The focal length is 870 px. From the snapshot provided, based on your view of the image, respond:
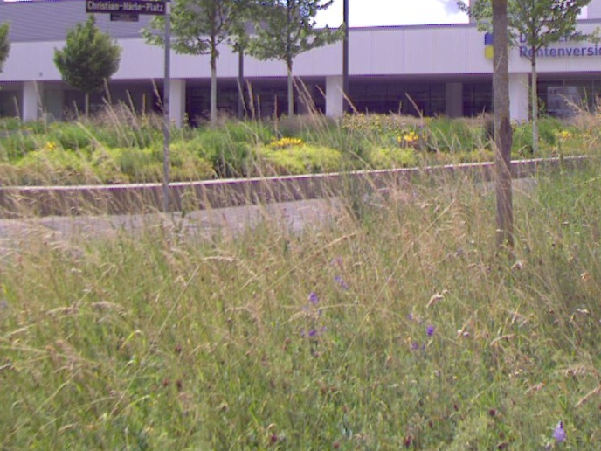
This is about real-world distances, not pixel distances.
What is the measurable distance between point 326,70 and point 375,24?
349 cm

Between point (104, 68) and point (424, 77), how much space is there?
18.8 meters

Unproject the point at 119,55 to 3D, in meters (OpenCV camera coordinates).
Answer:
(-10.44, -9.40, 49.63)

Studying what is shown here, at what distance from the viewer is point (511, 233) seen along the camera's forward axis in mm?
6634

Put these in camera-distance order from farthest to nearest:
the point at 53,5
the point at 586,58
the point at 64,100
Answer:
the point at 53,5 > the point at 64,100 > the point at 586,58

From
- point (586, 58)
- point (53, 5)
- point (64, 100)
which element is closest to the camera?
point (586, 58)

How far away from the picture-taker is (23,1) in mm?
62252

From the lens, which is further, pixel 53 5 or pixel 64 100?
pixel 53 5

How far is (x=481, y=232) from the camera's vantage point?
692 cm

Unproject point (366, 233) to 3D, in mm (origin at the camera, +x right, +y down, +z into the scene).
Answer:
(534, 58, 6981)

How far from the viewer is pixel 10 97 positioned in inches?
2289

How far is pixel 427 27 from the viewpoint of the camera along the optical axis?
43.1 m

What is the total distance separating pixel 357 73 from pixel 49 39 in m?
18.7

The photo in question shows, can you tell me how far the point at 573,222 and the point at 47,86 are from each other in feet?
177

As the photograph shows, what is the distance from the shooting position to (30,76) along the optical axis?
51.9 m

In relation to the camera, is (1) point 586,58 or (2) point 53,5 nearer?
(1) point 586,58

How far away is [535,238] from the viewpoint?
6.80m

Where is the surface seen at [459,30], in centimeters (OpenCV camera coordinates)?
(804, -940, 4256)

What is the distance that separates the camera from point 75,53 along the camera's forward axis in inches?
1626

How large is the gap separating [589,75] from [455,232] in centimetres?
4409

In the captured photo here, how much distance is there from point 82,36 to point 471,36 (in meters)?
19.1

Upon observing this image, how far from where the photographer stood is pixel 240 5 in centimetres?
2005

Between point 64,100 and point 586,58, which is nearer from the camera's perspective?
point 586,58
